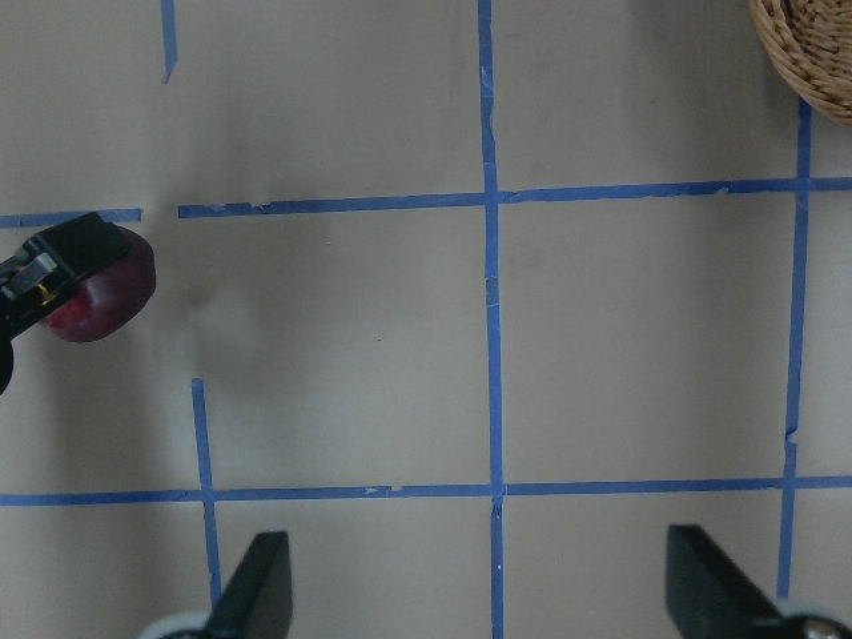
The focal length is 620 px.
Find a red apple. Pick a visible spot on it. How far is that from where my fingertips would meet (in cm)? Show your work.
Where the fingertips would meet: pixel (474, 542), depth ≈ 16.0 cm
Red apple: pixel (108, 300), depth ≈ 39.6 cm
Forward = object depth − fingertip depth = 39.6 − 16.0 = 23.6 cm
Right of the fingertips ≈ -21.7 cm
Down from the fingertips ≈ -7.0 cm
Total distance = √(forward² + right² + down²) = √(23.6² + (-21.7)² + (-7.0)²) = 32.8 cm
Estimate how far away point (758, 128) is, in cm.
46.4
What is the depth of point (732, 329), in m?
0.486
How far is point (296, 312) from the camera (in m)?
0.500
